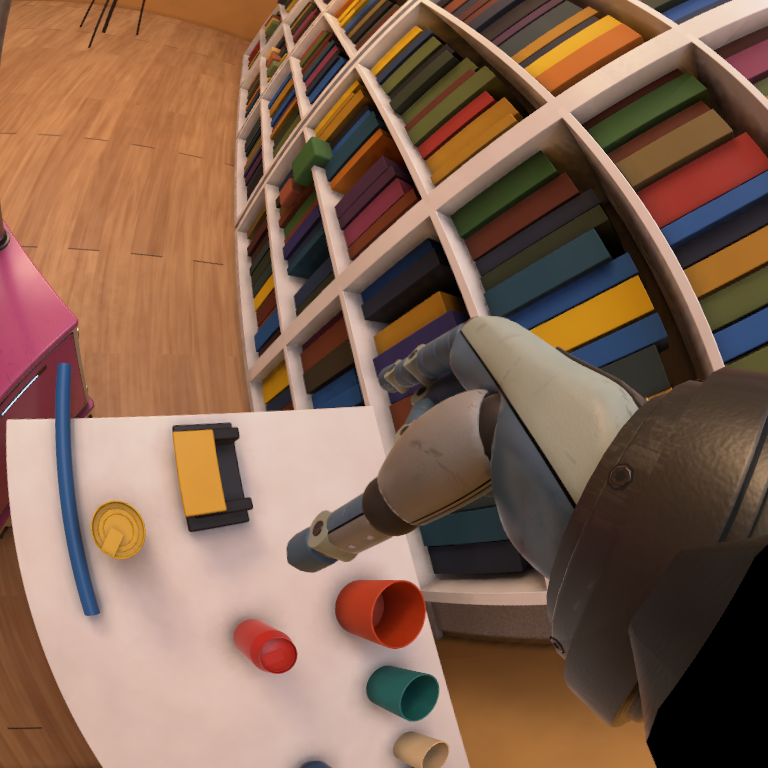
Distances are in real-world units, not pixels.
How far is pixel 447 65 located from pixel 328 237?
56.9 cm

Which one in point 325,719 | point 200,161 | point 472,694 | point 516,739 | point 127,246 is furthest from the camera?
point 200,161

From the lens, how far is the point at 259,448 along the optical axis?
45.0cm

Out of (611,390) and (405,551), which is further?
(405,551)

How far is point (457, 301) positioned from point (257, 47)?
128.39 inches

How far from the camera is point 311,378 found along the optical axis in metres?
1.00

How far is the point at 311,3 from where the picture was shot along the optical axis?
126.2cm

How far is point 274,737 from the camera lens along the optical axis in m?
0.28

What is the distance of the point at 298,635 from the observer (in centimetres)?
37.5

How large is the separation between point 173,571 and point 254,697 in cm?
19.5

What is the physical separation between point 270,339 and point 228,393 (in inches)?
10.06

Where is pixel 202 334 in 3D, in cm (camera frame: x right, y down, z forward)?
(-69.2, -18.9, 122.0)

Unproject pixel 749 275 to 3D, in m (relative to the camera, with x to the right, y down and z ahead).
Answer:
(0.499, -0.148, 0.280)

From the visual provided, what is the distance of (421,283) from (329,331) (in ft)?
1.05

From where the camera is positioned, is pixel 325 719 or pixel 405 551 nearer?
pixel 325 719

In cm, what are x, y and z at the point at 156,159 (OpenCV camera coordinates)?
(-115.2, -113.6, 127.5)

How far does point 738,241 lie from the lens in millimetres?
281

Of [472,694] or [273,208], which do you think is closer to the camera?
[472,694]

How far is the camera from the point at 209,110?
162.2 centimetres

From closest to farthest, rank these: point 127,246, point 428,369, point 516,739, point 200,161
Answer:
point 428,369 < point 516,739 < point 127,246 < point 200,161

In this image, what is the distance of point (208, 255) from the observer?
1343 mm

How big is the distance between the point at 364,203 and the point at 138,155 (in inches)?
55.48

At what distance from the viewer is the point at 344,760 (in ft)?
1.01
